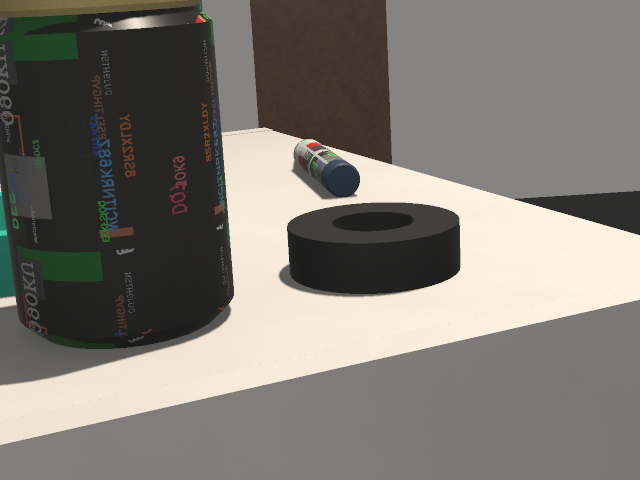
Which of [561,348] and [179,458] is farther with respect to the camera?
[561,348]

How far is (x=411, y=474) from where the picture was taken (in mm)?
320

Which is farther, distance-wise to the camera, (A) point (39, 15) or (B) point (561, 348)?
(B) point (561, 348)

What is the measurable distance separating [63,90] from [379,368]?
0.12 meters

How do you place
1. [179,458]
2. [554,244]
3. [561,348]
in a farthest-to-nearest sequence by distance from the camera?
[554,244]
[561,348]
[179,458]

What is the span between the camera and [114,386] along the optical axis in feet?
0.98

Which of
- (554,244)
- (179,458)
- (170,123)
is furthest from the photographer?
(554,244)

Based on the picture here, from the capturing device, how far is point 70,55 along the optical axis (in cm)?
30.0

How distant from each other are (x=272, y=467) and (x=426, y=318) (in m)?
0.08

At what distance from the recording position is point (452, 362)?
318 millimetres

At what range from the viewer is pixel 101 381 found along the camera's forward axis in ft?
0.99

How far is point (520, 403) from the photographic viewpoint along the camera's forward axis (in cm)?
33.3

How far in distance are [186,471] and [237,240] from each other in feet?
0.60

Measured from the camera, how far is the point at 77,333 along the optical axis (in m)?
0.32

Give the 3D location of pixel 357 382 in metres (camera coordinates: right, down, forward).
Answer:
(0.011, 0.042, 0.304)

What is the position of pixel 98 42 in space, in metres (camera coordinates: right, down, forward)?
(-0.065, -0.058, 0.299)

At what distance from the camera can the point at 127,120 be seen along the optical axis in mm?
307

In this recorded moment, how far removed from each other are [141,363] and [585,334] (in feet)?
0.47

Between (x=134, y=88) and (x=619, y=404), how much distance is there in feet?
0.64

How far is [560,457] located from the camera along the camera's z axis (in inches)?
13.59

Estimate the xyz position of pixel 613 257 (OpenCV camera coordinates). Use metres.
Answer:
(0.114, 0.007, 0.398)

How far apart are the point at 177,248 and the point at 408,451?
0.10 metres

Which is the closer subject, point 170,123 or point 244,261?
point 170,123
